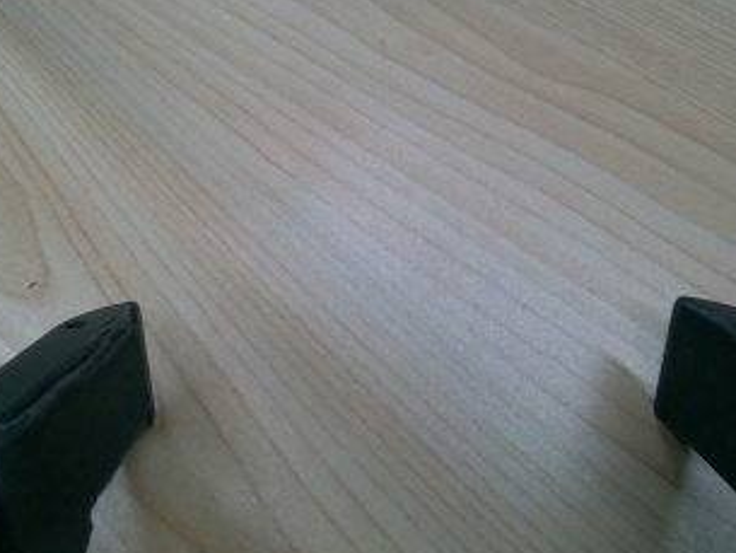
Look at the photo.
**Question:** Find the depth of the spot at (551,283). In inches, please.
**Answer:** 4.3

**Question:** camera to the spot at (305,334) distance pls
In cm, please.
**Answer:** 10.4

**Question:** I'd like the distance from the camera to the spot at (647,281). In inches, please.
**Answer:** 4.3

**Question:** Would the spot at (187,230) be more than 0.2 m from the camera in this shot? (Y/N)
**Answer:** N

